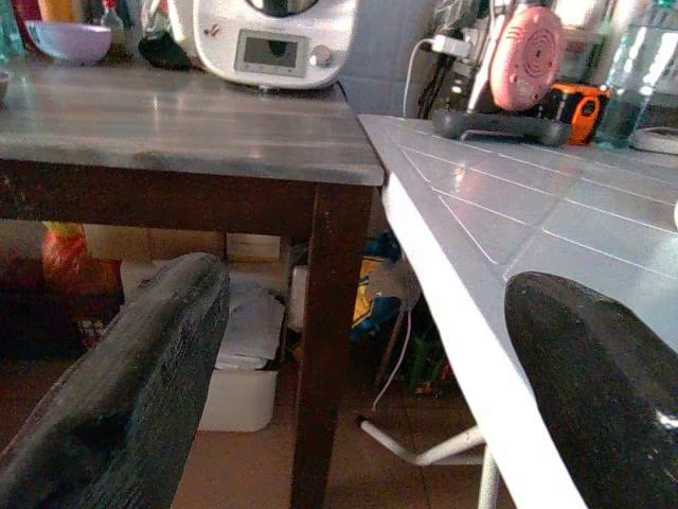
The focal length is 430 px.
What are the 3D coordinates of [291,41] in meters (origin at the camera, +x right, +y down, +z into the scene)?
(-0.086, -0.370, 0.748)

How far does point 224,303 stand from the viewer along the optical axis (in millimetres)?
97

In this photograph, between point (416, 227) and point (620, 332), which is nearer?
point (620, 332)

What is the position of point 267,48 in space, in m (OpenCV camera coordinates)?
(-0.128, -0.355, 0.741)

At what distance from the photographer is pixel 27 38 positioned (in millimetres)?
813

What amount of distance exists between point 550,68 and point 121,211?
0.660 metres

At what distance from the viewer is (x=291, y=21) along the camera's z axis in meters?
0.757

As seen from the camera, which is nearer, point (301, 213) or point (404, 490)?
point (301, 213)

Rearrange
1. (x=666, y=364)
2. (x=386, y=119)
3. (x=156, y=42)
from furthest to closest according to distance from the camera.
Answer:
(x=156, y=42) → (x=386, y=119) → (x=666, y=364)

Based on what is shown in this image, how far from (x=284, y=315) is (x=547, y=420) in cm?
92.3

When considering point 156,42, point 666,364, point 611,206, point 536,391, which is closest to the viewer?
point 666,364

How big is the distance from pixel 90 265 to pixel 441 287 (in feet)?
3.298

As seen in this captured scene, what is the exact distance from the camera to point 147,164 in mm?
405

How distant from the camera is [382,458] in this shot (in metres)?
0.956

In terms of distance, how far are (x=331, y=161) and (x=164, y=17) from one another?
71.1cm

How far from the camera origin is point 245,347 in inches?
33.70

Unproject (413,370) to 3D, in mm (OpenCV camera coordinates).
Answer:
(171, 278, 1005)

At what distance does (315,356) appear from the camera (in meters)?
0.581

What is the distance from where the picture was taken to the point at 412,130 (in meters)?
0.631

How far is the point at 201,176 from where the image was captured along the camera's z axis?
0.419m

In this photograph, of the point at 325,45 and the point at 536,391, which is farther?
the point at 325,45

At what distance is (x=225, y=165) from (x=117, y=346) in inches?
14.68

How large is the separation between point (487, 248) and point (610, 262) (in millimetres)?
87
